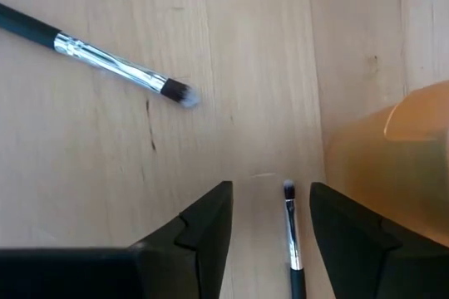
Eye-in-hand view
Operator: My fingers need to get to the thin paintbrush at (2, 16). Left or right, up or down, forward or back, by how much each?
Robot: 8.7 centimeters left, 6.5 centimeters up and 0.3 centimeters back to reach the thin paintbrush at (2, 16).
